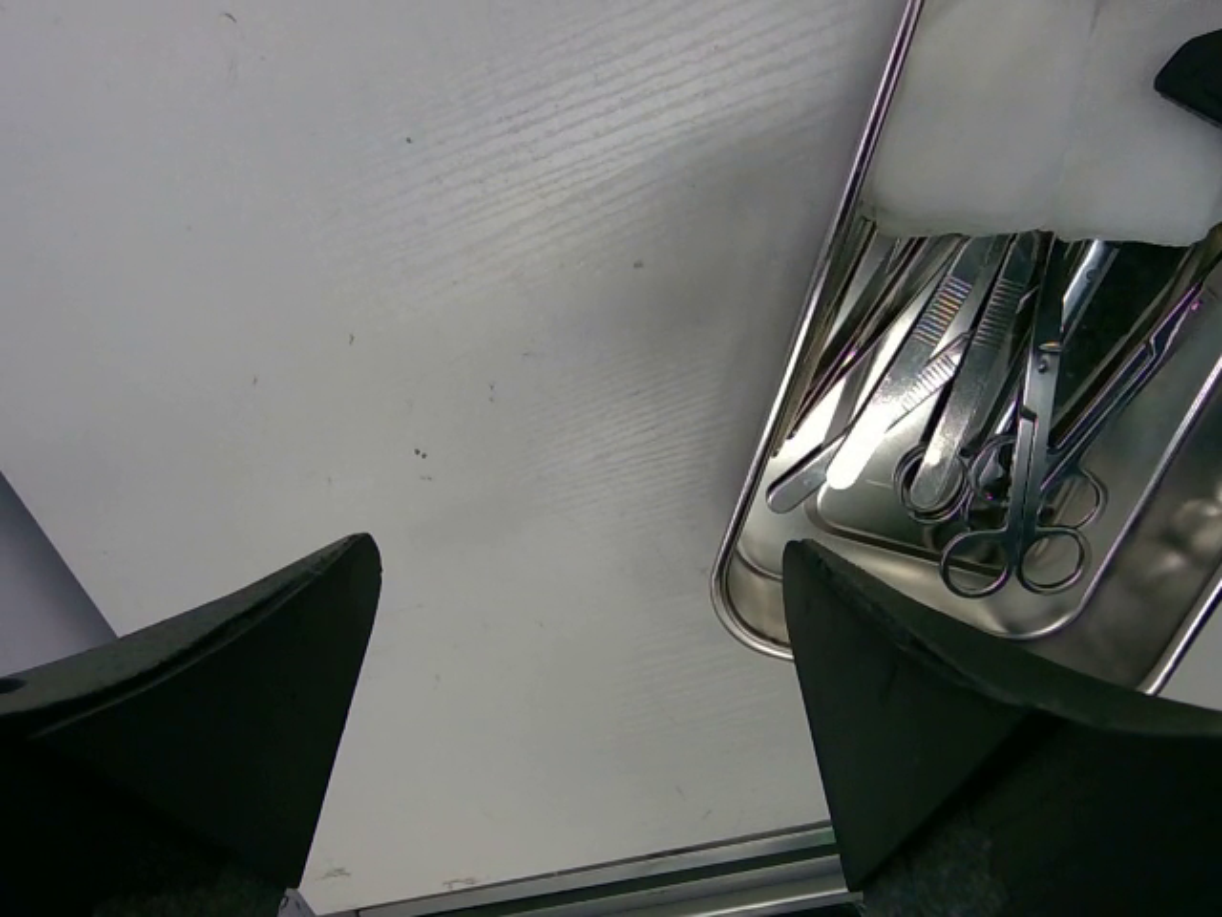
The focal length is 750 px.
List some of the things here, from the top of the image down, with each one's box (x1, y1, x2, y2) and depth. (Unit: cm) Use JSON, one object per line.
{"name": "metal tray", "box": [712, 2, 1222, 692], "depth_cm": 25.5}
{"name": "metal surgical scissors", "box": [939, 239, 1090, 598], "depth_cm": 27.0}
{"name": "metal surgical scissors", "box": [1044, 283, 1203, 491], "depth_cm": 24.8}

